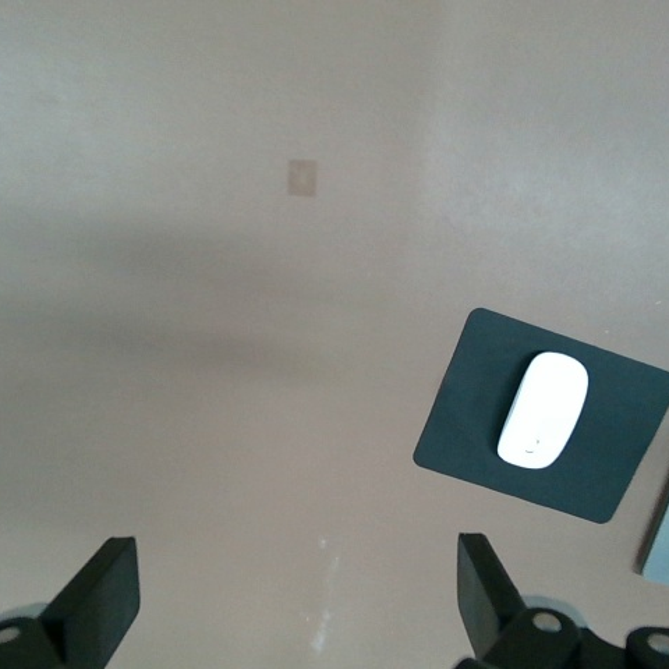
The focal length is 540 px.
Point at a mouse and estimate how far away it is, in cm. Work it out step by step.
Position in the image: (548, 403)
Opposite edges: (522, 467), (567, 356)
Apparent span = sqrt((567 - 522)**2 + (467 - 356)**2) = 120 px
Physical span ~ 10.9 cm
Depth = focal length * physical span / apparent span = 540 * 10.9 / 120 = 49.0 cm
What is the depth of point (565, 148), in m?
0.446
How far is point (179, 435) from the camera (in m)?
0.518
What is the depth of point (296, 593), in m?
0.557
